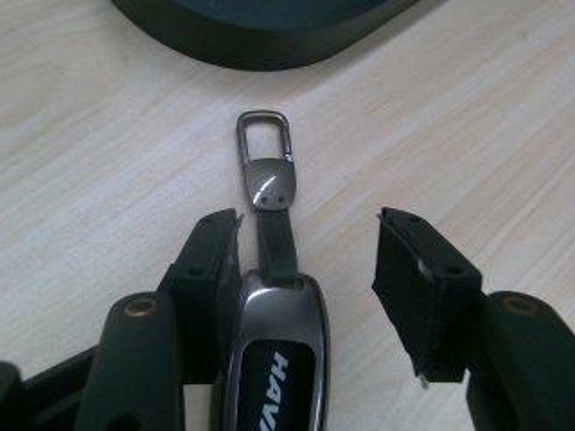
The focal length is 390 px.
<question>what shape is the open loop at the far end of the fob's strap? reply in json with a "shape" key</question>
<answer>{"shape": "rounded rectangle"}</answer>
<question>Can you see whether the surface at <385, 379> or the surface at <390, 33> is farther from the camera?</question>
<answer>the surface at <390, 33></answer>
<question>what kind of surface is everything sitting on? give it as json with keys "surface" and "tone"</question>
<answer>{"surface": "wood-grain tabletop", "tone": "light"}</answer>
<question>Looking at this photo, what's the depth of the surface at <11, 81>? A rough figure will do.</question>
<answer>approx. 14 centimetres</answer>
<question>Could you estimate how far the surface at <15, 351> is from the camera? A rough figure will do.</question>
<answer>approx. 13 centimetres</answer>
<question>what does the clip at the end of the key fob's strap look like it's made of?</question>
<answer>it looks like it's made of shiny dark grey metal.</answer>
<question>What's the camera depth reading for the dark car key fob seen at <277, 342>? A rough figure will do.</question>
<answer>approx. 13 centimetres</answer>
